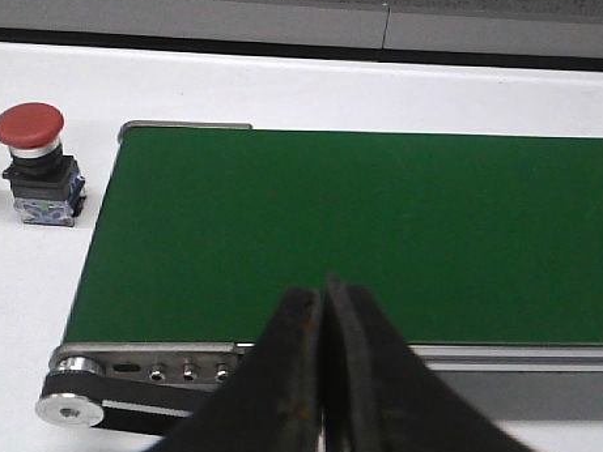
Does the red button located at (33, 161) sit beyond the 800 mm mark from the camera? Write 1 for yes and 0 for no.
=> 0
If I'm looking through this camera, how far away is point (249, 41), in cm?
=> 56.7 cm.
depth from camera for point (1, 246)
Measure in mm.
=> 412 mm.
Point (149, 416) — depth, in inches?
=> 11.6 in.
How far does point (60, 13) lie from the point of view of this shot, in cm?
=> 55.1 cm.
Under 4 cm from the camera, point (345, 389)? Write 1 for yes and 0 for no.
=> 0
